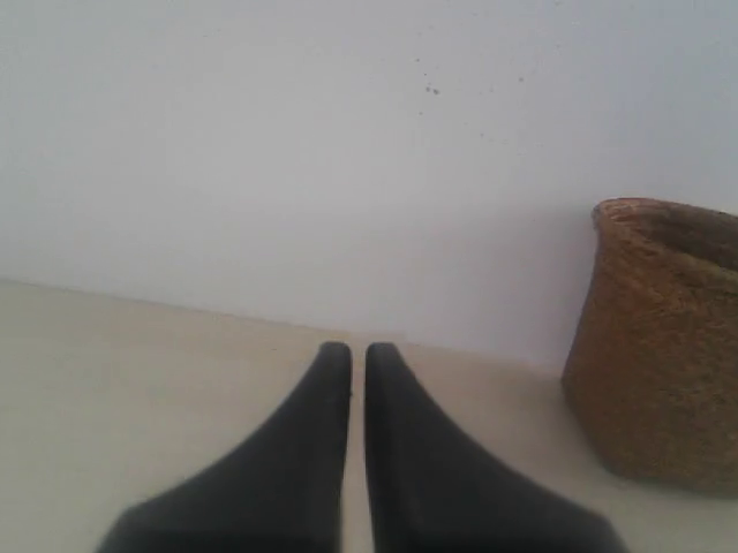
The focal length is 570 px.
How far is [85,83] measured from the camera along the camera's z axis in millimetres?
641

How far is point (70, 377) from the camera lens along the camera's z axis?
21.98 inches

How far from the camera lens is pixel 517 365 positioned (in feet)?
2.403

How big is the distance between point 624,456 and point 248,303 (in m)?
0.457

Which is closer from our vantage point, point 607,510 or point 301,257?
point 607,510

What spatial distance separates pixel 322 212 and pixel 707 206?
0.458 m

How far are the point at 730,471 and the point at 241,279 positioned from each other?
0.554 metres

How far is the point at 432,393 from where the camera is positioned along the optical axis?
2.075 feet

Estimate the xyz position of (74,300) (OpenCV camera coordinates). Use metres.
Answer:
(-0.359, 0.061, 0.704)

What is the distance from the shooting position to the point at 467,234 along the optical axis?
2.278ft

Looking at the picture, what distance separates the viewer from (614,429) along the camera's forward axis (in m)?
0.548

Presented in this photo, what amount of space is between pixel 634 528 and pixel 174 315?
0.541 m

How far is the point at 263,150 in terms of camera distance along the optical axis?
66.4 centimetres

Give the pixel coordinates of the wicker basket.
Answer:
(660,347)

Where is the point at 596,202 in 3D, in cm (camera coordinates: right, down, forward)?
(27.4, -5.8, 68.0)

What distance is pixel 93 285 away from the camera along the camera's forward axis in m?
0.725

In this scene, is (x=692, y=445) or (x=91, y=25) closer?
(x=692, y=445)
